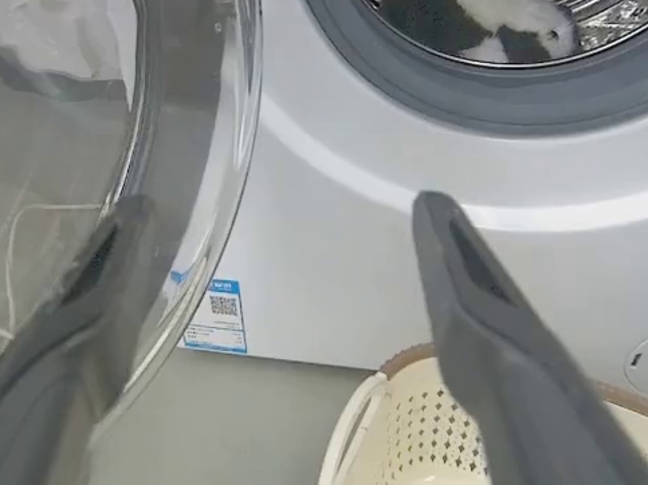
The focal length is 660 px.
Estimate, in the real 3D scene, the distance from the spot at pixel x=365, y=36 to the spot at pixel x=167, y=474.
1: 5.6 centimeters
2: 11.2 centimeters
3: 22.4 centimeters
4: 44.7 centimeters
4
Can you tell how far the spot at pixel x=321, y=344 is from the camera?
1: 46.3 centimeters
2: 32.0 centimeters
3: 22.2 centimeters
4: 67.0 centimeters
4
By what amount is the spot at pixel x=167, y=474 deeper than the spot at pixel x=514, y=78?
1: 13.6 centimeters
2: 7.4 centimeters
1
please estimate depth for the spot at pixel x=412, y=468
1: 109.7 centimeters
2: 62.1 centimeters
2
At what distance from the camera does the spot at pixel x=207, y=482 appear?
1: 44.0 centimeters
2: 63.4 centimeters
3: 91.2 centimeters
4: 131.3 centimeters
2
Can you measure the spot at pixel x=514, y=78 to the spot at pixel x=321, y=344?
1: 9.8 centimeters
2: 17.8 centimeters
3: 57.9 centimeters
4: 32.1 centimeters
4
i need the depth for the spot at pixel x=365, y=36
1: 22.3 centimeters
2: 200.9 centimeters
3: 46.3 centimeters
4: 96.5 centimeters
3
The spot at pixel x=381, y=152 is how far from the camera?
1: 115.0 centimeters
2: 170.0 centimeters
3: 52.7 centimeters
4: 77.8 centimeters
3
